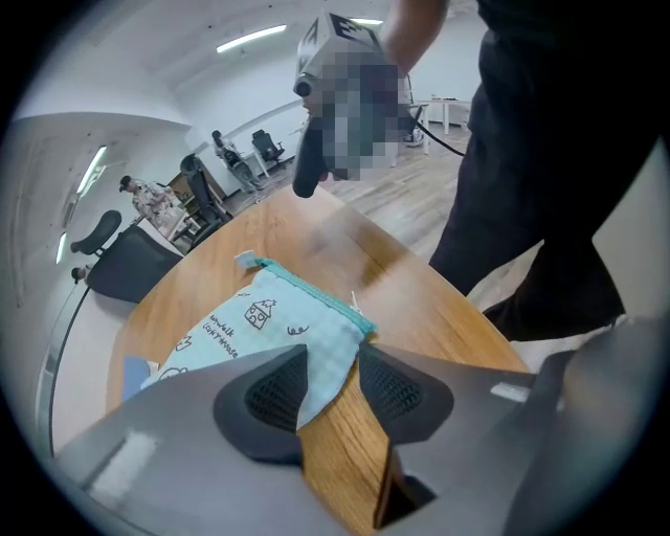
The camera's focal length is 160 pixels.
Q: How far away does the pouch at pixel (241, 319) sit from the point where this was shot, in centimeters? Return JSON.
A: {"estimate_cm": 11.6}
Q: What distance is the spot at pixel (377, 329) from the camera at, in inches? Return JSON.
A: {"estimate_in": 4.6}
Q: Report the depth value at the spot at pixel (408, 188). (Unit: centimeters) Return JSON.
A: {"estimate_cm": 153.2}
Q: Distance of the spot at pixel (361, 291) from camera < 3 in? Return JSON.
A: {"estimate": false}
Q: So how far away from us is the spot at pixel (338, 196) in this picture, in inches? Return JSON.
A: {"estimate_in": 70.9}
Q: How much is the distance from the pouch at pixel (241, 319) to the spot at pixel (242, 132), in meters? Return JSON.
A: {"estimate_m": 4.592}
